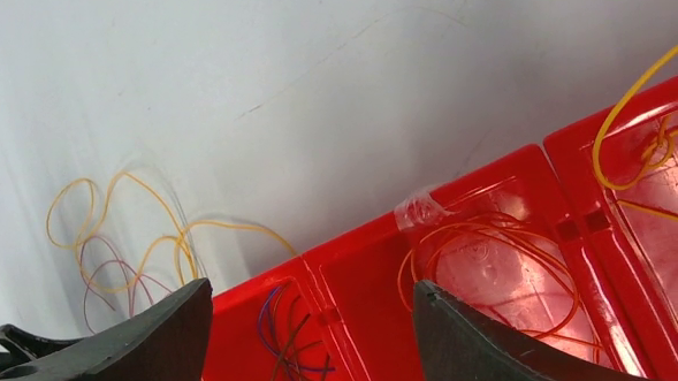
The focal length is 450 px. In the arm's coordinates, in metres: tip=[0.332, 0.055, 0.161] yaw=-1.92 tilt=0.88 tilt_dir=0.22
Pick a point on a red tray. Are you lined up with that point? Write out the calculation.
Red tray: at (650, 299)
Spot straight below the gripper: (403, 244)
Gap right in the picture ≈ 0.097 m
Gap up in the picture ≈ -0.008 m
Picture right, in the arm's axes = (cos(yaw), sin(yaw)) = (cos(-1.92), sin(-1.92)) = (-0.342, -0.940)
Picture up, in the arm's axes = (-sin(yaw), cos(yaw)) = (0.940, -0.342)
Move = gap right · picture right + gap up · picture up = 0.097 · (-0.342, -0.940) + (-0.008) · (0.940, -0.342) = (-0.041, -0.088) m
New position = tip + move = (0.332, 0.055) + (-0.041, -0.088) = (0.291, -0.033) m
Distance to move = √((-0.041)² + (-0.088)²) = 0.097 m
Lined up (within 0.02 m)? 0.097 ≥ 0.02, so no
